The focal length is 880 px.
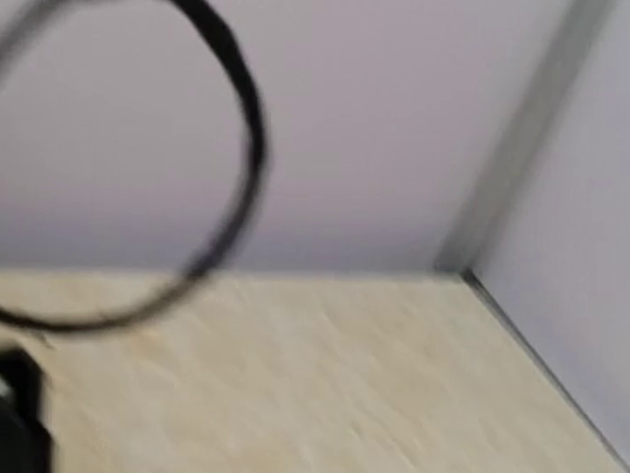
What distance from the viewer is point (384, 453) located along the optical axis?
2.195 ft

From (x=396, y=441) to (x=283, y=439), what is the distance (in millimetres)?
98

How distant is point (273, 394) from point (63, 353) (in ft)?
0.54

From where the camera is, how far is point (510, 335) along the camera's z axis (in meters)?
0.89

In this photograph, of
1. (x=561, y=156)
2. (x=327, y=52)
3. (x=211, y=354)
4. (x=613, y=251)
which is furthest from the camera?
(x=561, y=156)

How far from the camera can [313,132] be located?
81.4cm

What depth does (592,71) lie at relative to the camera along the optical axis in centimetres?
86.6

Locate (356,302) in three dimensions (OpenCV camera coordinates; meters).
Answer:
(0.039, 0.063, 0.838)

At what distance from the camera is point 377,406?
71.5 cm

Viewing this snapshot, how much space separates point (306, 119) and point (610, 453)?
416 mm

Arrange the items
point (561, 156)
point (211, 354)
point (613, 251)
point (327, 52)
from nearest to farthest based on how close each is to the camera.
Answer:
1. point (211, 354)
2. point (327, 52)
3. point (613, 251)
4. point (561, 156)

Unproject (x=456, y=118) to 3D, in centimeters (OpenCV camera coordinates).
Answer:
(14.4, -12.0, 88.8)

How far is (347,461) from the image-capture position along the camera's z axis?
647mm

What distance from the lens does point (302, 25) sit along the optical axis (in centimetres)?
73.7

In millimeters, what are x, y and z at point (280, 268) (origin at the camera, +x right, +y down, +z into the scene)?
(-35, 33, 904)

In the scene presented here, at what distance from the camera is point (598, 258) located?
2.804 ft

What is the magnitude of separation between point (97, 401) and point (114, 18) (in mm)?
289

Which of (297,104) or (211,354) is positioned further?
(297,104)

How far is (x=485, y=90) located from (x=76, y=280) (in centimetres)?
44.8

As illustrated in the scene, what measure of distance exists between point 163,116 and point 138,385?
0.23 m

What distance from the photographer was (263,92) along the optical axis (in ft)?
2.50

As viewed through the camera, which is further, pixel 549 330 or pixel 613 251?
pixel 549 330

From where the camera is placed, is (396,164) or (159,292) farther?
(396,164)
